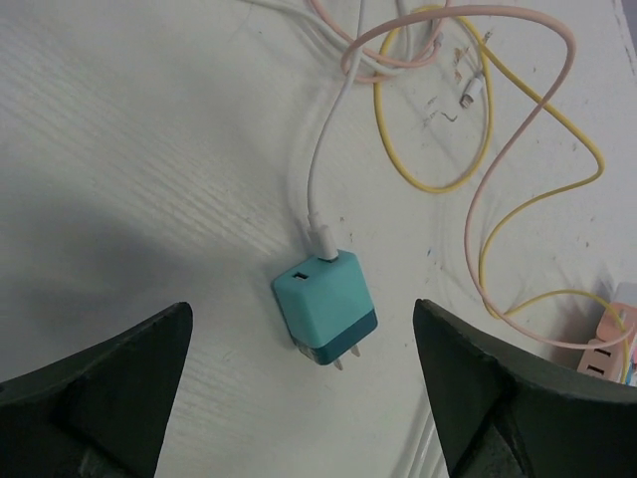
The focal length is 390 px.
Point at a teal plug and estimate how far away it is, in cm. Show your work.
Location: (323, 298)
Edges: (309, 259), (345, 351)
Span in pixels = √((345 − 309)² + (351 − 259)²) = 99 px
True span ≈ 4.8 cm
Depth = focal length × true span ÷ span in pixels = 390 × 4.8 ÷ 99 = 18.9 cm
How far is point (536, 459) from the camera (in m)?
0.066
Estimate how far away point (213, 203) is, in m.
0.172
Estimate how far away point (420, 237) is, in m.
0.253
